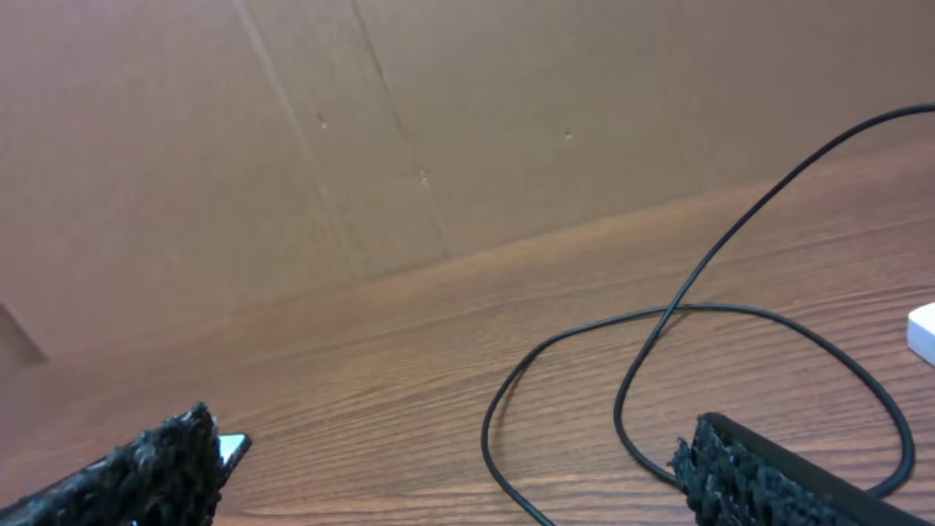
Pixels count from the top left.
1. Does the white adapter at x=921, y=330 appear on the left or right relative to the tool tip? Tell me briefly.
Right, no doubt.
2. Tell me the distance from the viewpoint to the white adapter at x=921, y=330. Answer in inches. No need to be exact. Answer in a sentence.
Its depth is about 11 inches.
